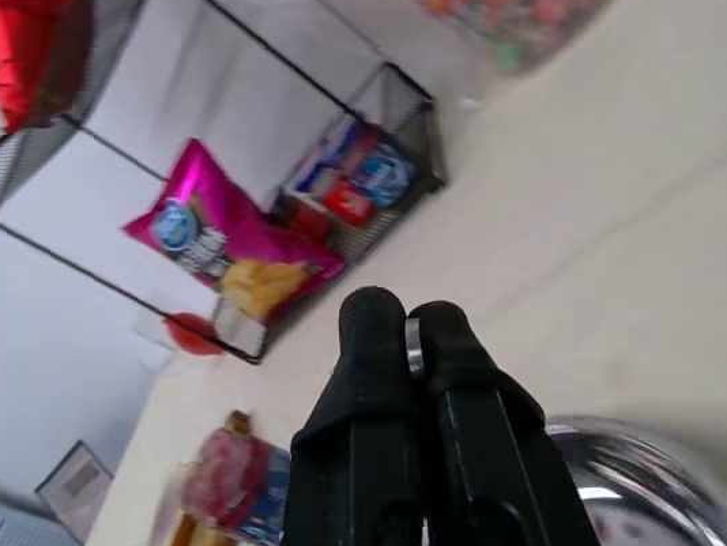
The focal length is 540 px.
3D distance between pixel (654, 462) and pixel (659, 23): 28.5 centimetres
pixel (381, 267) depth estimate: 46.8 centimetres
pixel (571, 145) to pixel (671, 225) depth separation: 9.7 centimetres
